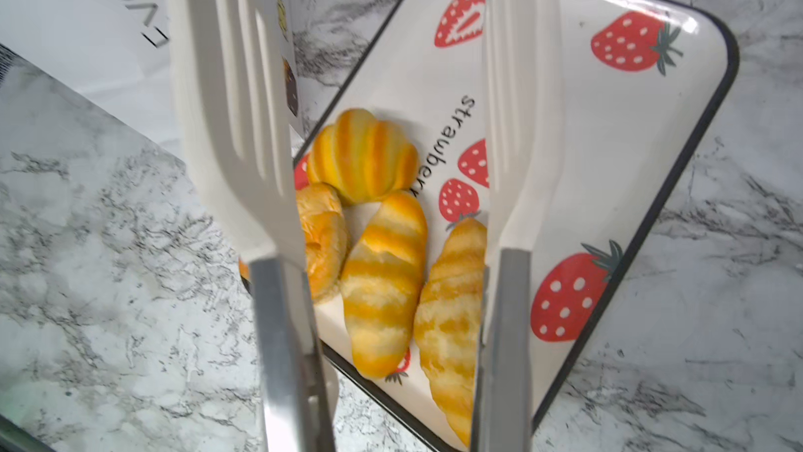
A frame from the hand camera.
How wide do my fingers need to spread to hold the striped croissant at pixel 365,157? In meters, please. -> Probably around 0.079 meters.
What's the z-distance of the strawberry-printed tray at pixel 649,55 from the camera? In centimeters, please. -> Roughly 26.0 centimeters.
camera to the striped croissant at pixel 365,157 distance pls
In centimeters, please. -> Depth: 24.9 centimeters.
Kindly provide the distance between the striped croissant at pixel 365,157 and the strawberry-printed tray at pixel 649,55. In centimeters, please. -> Best guess: 23.5 centimeters.
